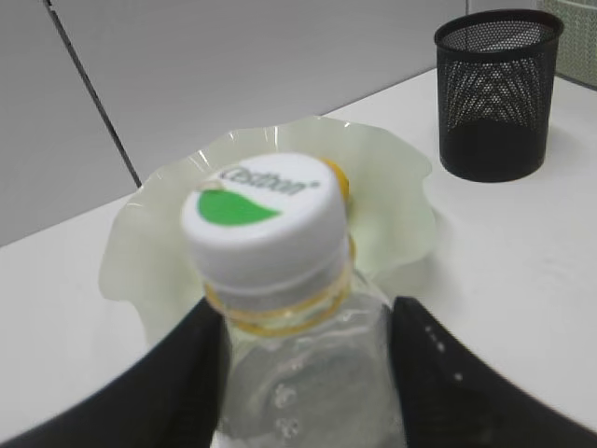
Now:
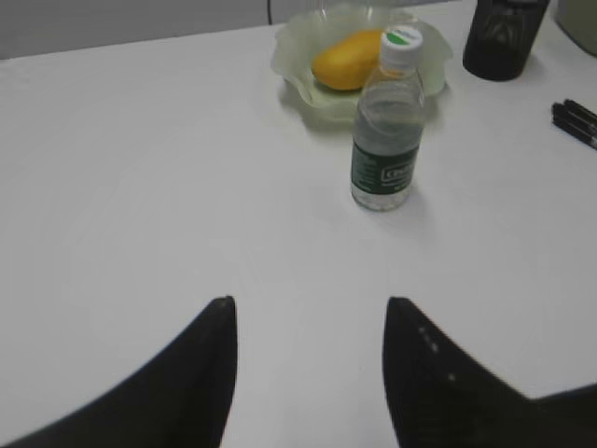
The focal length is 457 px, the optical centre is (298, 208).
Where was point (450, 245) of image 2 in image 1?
out of view
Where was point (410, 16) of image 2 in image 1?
[336, 122]
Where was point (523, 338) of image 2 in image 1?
out of view
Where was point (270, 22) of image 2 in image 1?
[138, 184]
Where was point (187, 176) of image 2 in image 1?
out of view
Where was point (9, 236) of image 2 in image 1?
out of view
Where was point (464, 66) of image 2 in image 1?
[448, 170]
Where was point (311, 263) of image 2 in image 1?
out of view
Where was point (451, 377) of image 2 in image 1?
on the gripper
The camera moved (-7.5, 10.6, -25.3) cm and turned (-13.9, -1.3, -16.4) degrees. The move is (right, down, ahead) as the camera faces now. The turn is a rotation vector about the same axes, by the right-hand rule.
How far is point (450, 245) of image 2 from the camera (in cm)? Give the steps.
Match in image 1: out of view, so can't triangulate
Estimated depth ≈ 41.3 cm
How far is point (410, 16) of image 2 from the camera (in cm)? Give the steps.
Match in image 1: (336, 122)
Lens distortion: small
Corrected for the turn = (336, 122) rotated by (13.9, 1.3, 16.4) degrees = (391, 18)
Parallax in x = 391 − 410 = -19 px
Pixels from centre = 391 − 298 = 93 px
Depth = (focal length × move right − pixels from centre × move ahead) / parallax = (457 × (-7.5) − 93 × (-25.3)) / (-19) = (-3427.5 − (-2352.9)) / (-19) = -1074.6 / (-19) = 56.6 cm
